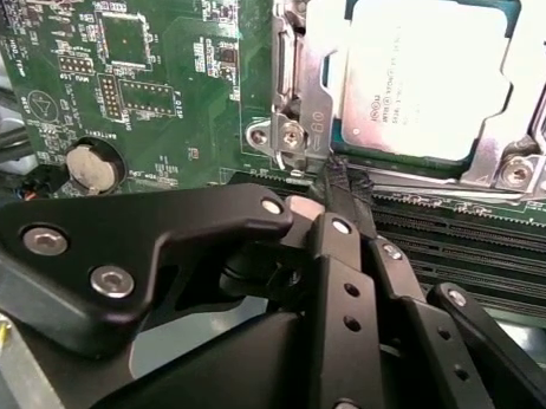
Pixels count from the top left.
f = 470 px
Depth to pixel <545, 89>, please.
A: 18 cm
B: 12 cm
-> B
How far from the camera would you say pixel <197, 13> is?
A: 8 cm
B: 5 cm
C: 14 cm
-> C
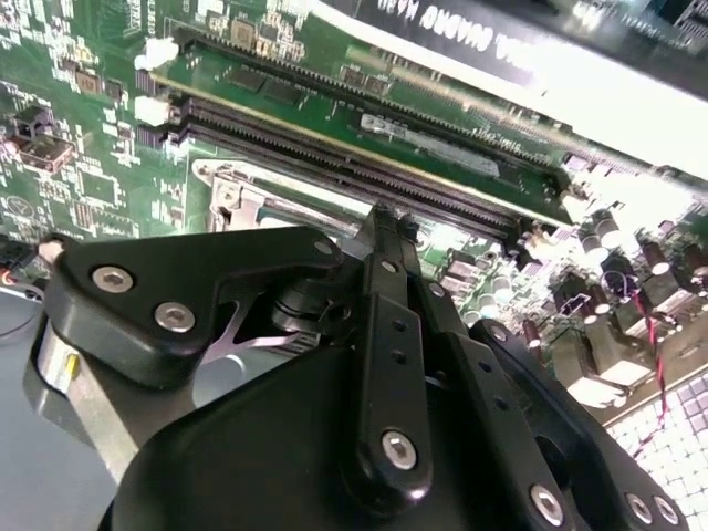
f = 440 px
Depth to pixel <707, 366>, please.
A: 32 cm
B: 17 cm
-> B
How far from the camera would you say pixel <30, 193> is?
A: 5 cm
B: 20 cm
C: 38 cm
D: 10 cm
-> B
